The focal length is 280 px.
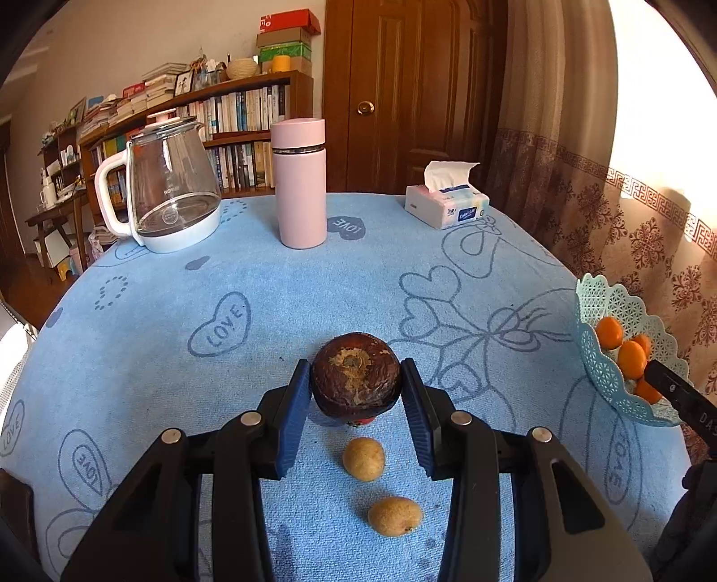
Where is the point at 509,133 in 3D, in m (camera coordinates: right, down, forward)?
(0.579, -0.609, 0.786)

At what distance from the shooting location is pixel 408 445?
16.0cm

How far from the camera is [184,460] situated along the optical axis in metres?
0.06

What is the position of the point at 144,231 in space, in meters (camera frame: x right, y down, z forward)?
(-0.307, -0.093, 0.306)

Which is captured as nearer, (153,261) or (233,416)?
(233,416)

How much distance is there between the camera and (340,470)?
0.14 m

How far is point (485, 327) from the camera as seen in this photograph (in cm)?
24.4

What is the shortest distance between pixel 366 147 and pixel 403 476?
1277 mm

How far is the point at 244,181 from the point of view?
1.13m

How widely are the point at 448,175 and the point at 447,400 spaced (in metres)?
0.42

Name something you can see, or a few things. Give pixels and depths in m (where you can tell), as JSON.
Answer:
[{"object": "glass kettle", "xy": [172, 191]}, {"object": "dark brown wrinkled fruit", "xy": [356, 374], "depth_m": 0.107}, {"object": "tissue pack", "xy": [446, 206], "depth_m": 0.381}, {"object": "basket", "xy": [600, 357]}, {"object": "pink flask", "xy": [300, 183], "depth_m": 0.293}, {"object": "red tomato", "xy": [360, 421]}]

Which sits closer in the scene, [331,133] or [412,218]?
[412,218]

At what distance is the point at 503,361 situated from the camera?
8.42 inches

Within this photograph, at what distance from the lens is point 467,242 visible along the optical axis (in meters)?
0.37

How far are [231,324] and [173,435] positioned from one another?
18.2cm

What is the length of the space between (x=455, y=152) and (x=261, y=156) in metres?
0.88

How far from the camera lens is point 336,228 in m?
0.39

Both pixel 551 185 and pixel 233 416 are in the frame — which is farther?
pixel 551 185
